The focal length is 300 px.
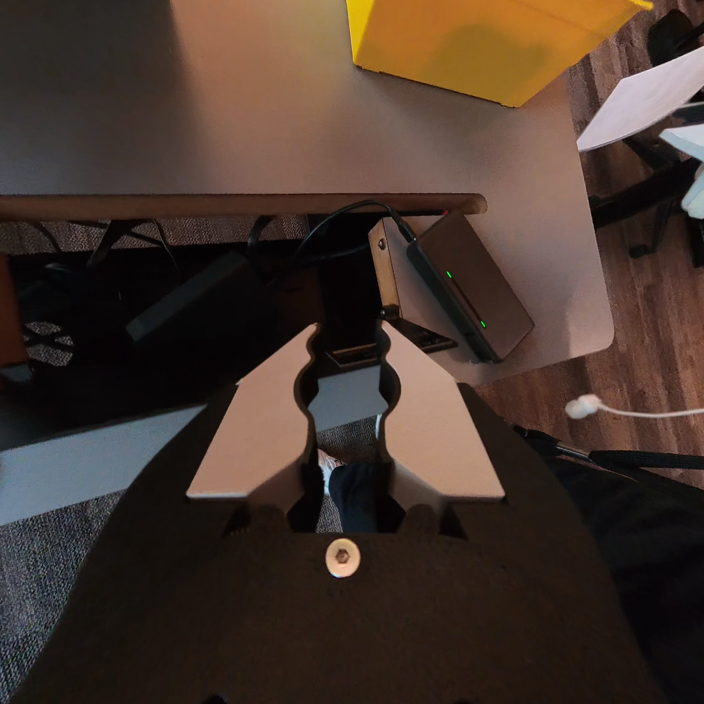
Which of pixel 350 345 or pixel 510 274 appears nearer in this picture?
pixel 350 345

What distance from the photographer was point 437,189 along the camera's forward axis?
0.881 feet

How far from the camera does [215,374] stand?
0.204 meters

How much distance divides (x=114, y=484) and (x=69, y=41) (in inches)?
10.60

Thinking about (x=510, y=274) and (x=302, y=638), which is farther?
(x=510, y=274)

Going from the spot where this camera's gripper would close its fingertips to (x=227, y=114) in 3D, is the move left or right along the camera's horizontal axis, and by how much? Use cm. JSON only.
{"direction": "left", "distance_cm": 8.8}

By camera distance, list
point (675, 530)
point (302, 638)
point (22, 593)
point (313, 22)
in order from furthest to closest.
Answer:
point (22, 593) > point (675, 530) > point (313, 22) > point (302, 638)

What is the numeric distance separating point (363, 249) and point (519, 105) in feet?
0.709

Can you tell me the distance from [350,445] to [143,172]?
34.98 inches

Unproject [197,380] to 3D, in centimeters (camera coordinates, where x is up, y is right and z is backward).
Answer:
(-1.8, -9.8, -18.8)

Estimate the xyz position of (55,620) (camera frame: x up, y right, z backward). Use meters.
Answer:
(-0.628, -0.693, -0.690)

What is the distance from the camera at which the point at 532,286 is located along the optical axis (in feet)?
0.982

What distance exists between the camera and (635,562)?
272 mm

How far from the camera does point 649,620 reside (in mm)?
233

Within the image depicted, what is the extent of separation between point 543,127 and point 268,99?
295 millimetres

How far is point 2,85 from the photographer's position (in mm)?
168

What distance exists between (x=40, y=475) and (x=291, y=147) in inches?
10.37

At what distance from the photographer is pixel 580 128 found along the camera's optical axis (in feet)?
4.805

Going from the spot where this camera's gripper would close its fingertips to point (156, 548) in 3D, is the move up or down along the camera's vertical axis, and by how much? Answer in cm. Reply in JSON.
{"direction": "down", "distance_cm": 5.1}

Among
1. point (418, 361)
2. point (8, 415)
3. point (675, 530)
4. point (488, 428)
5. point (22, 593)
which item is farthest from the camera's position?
point (22, 593)

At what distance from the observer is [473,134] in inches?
11.33

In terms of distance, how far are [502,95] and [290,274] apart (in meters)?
0.273

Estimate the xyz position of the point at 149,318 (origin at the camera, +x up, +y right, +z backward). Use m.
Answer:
(0.025, -0.146, -0.214)

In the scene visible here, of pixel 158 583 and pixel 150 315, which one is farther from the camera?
pixel 150 315

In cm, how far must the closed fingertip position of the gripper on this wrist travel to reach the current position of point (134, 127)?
19.3

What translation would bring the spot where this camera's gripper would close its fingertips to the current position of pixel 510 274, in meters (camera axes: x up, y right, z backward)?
(0.062, 0.156, -0.138)

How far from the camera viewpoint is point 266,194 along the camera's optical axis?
21.7cm
